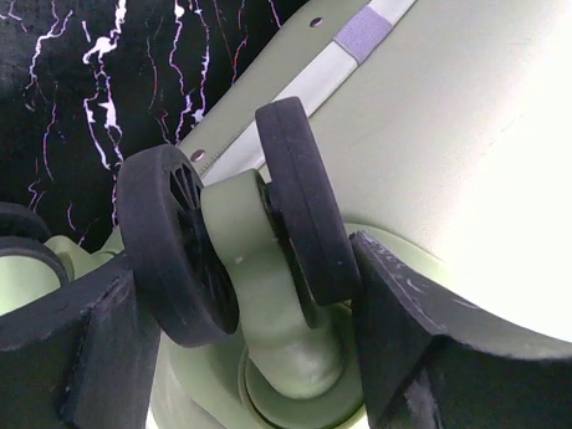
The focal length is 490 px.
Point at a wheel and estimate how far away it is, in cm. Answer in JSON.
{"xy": [304, 203], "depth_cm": 10.7}
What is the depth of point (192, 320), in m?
0.11
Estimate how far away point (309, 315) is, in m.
0.12
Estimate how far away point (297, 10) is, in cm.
36.1
